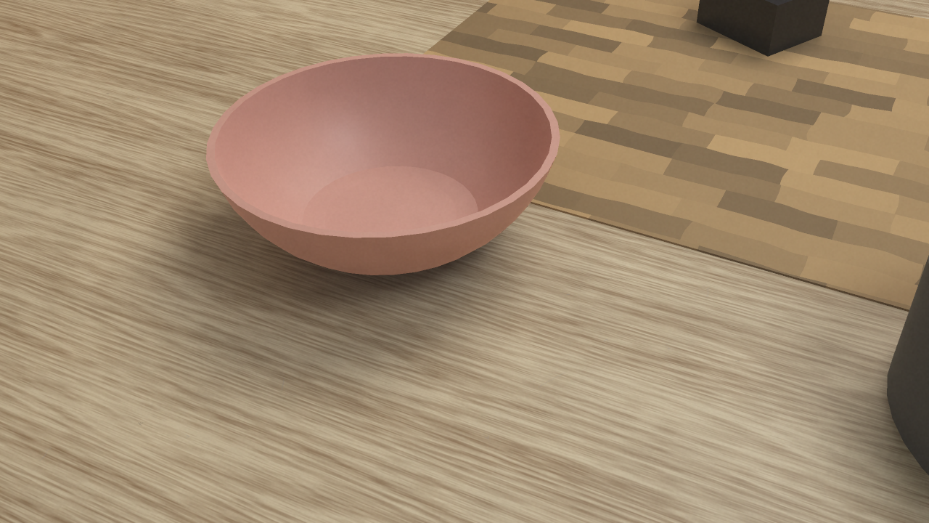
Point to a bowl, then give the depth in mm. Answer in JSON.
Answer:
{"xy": [384, 160], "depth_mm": 410}

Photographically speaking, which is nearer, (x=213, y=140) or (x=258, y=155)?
(x=213, y=140)

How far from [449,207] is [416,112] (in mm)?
51

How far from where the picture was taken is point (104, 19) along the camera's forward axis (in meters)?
0.542

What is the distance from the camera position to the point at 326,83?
40.5cm

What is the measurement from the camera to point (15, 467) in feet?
0.959

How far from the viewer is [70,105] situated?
0.466 metres

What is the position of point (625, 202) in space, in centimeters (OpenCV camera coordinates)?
(6.5, -2.4, 39.4)

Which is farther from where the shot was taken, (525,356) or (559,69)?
(559,69)

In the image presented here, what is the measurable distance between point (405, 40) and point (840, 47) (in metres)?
0.224

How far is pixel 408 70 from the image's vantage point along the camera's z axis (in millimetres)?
410

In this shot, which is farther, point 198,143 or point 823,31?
point 823,31

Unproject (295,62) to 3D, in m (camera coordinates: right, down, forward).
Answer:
(-0.086, -0.102, 0.498)

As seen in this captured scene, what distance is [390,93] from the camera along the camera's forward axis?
41.2 cm

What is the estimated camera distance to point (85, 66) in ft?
1.633

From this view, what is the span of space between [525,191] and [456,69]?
0.097m

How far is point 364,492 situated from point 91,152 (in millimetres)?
233

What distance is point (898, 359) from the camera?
0.989 feet
